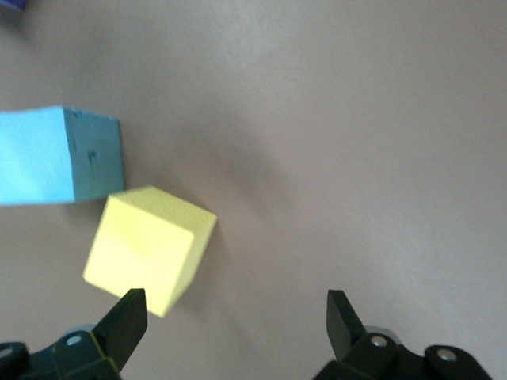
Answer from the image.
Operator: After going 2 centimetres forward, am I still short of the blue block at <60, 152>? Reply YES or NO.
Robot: YES
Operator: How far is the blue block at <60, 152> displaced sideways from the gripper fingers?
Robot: Left 12 centimetres
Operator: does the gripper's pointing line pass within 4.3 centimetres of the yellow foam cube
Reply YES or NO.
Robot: NO
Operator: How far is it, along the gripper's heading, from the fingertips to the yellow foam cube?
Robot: 3 centimetres
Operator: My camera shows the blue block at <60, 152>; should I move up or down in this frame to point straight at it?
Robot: Up
